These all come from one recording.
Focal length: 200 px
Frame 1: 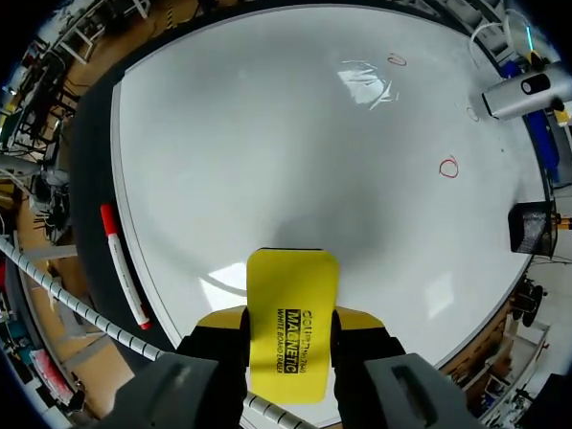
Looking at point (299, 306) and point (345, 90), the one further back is point (345, 90).
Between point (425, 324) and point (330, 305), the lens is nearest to point (330, 305).
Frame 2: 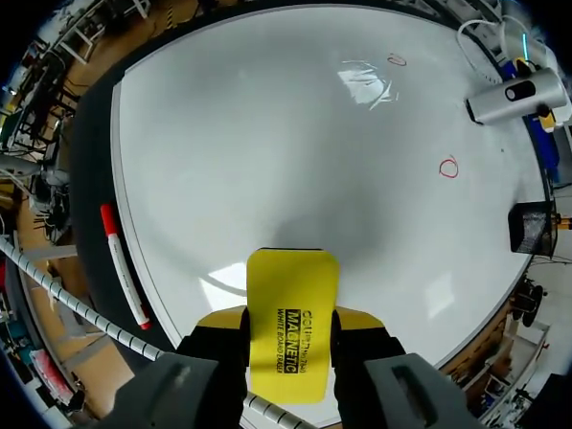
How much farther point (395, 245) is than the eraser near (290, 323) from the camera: 8 centimeters.
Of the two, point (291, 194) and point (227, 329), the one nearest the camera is point (227, 329).
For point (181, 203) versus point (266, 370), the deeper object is point (181, 203).
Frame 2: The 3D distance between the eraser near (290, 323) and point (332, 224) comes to 10 centimeters.
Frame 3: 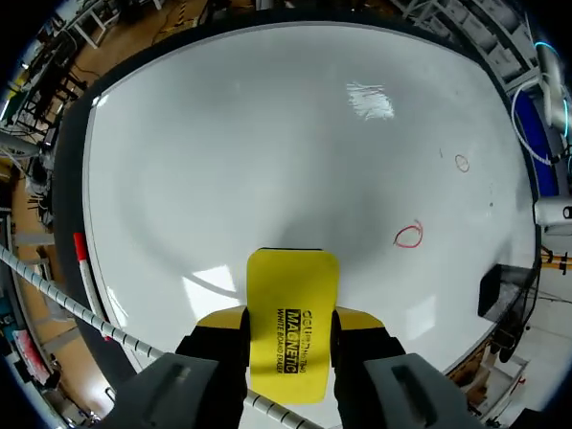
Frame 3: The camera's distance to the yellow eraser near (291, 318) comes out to 9 centimeters.
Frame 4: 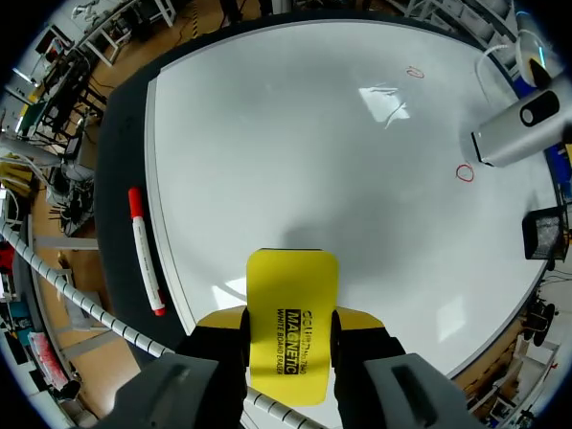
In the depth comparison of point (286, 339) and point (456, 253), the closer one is point (286, 339).
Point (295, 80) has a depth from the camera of 20 centimeters.
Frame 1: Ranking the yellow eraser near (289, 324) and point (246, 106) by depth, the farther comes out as point (246, 106).
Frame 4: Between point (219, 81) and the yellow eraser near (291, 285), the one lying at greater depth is point (219, 81).
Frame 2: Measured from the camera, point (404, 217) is 17 centimeters away.
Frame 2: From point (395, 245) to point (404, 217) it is 3 centimeters.
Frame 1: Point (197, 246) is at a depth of 17 centimeters.
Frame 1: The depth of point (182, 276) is 16 centimeters.
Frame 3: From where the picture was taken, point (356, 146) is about 18 centimeters away.
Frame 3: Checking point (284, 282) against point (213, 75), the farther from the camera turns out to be point (213, 75).
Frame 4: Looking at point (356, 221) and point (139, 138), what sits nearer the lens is point (356, 221).
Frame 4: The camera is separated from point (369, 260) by 17 centimeters.
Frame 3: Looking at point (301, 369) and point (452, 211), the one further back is point (452, 211).
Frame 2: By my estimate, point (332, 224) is 17 centimeters from the camera.
